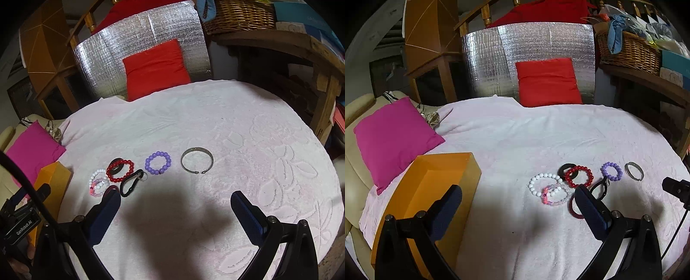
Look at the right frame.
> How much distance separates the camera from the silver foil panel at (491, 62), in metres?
Around 0.846 metres.
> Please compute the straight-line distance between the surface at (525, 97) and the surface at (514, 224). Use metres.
It's about 0.725 metres.
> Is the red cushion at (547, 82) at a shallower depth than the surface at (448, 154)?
Nope
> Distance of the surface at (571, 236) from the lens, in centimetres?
Estimated at 16.5 centimetres.
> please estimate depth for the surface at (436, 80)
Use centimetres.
Maybe 74.4 centimetres.
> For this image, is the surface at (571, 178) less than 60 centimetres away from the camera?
Yep
